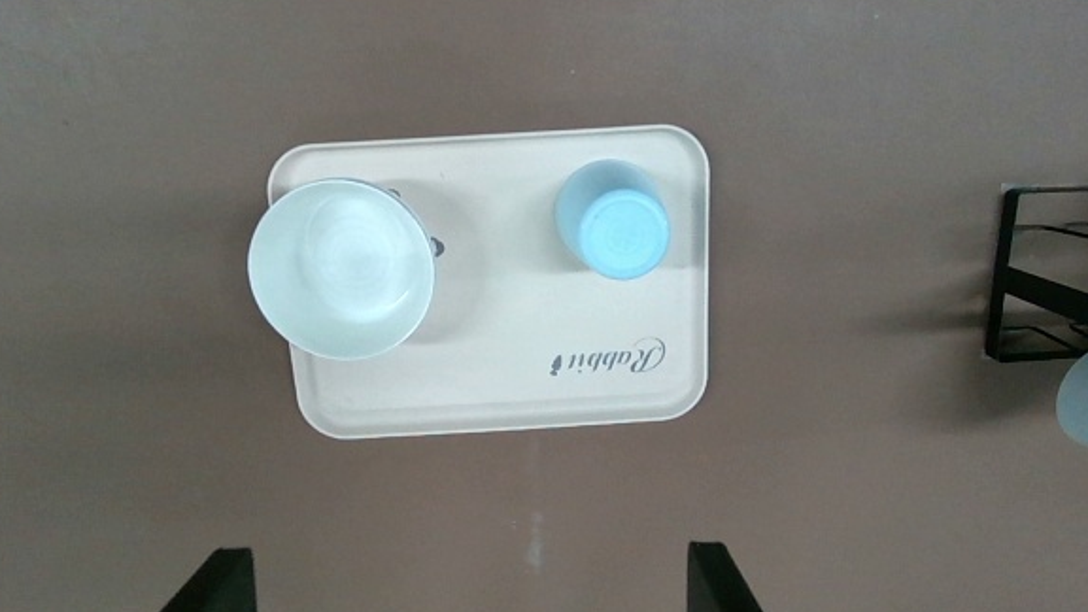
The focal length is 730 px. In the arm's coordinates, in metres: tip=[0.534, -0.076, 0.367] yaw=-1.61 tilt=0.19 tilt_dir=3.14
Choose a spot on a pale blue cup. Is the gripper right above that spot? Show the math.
Pale blue cup: at (611, 216)
Where the gripper would land: (502, 226)
Gap right in the image ≈ 0.066 m
Gap up in the image ≈ 0.023 m
Image right, in the arm's axes = (cos(yaw), sin(yaw)) = (cos(-1.61), sin(-1.61)) = (-0.039, -0.999)
Image up, in the arm's axes = (-sin(yaw), cos(yaw)) = (0.999, -0.039)
Move = gap right · image right + gap up · image up = 0.066 · (-0.039, -0.999) + 0.023 · (0.999, -0.039) = (0.020, -0.067) m
Target = tip + move = (0.534, -0.076) + (0.020, -0.067) = (0.554, -0.143) m
Length of the move = √(0.020² + (-0.067)²) = 0.070 m
Lined up (within 0.02 m)? 0.070 ≥ 0.02, so no
